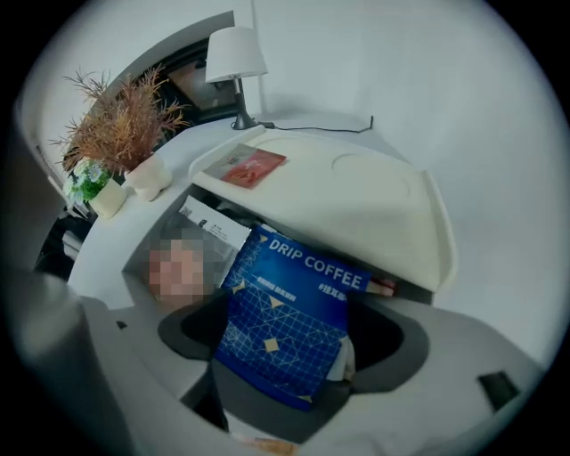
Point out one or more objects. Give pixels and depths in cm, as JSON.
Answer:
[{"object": "white lid", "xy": [356, 205], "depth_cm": 9.2}]

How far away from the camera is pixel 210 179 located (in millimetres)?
118

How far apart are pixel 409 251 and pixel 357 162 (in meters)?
0.097

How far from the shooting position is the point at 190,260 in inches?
4.14

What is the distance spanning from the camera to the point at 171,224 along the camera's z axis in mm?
120

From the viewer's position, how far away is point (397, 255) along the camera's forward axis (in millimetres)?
70

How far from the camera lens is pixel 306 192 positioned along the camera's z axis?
0.101m

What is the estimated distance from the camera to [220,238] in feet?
0.371

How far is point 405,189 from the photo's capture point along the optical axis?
0.100 metres

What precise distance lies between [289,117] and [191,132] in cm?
50.1

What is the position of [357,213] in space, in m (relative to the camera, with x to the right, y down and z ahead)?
(0.051, -0.009, 0.089)

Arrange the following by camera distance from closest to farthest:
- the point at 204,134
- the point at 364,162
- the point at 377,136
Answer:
the point at 364,162 → the point at 377,136 → the point at 204,134

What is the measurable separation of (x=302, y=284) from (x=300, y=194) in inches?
2.79

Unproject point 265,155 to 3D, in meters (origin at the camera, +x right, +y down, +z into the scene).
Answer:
(-0.021, -0.075, 0.133)

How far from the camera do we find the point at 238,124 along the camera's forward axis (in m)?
0.418

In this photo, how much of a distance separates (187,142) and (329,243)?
65.5 cm

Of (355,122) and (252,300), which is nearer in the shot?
(252,300)

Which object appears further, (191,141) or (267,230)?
(191,141)
